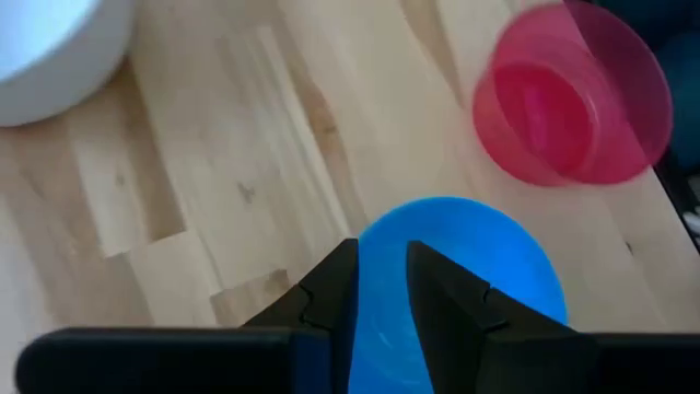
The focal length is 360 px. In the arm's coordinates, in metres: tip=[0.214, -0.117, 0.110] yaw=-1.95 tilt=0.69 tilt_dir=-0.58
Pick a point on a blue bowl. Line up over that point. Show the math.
Blue bowl: pixel (387, 338)
Where the gripper would land: (343, 290)
Error right in the picture ~ 0.025 m
Error up in the picture ~ -0.028 m
Picture right, in the arm's axes = (cos(yaw), sin(yaw)) = (cos(-1.95), sin(-1.95)) = (-0.370, -0.929)
Picture up, in the arm's axes = (-sin(yaw), cos(yaw)) = (0.929, -0.370)
Move = error right * picture right + error up * picture up = 0.025 * (-0.370, -0.929) + (-0.028) * (0.929, -0.370) = (-0.035, -0.013) m
New position = tip + move = (0.214, -0.117) + (-0.035, -0.013) = (0.179, -0.130) m
Distance to move = sqrt((-0.035)**2 + (-0.013)**2) = 0.037 m
Lined up already (within 0.02 m)? 0.037 >= 0.02, so no
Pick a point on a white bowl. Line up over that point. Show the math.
White bowl: pixel (63, 36)
Where the gripper would land: (343, 290)
Error right in the picture ~ -0.133 m
Error up in the picture ~ 0.102 m
Picture right, in the arm's axes = (cos(yaw), sin(yaw)) = (cos(-1.95), sin(-1.95)) = (-0.370, -0.929)
Picture up, in the arm's axes = (-sin(yaw), cos(yaw)) = (0.929, -0.370)
Move = error right * picture right + error up * picture up = -0.133 * (-0.370, -0.929) + 0.102 * (0.929, -0.370) = (0.144, 0.086) m
New position = tip + move = (0.214, -0.117) + (0.144, 0.086) = (0.358, -0.031) m
Distance to move = sqrt(0.144**2 + 0.086**2) = 0.168 m
Lined up already (within 0.02 m)? 0.168 >= 0.02, so no
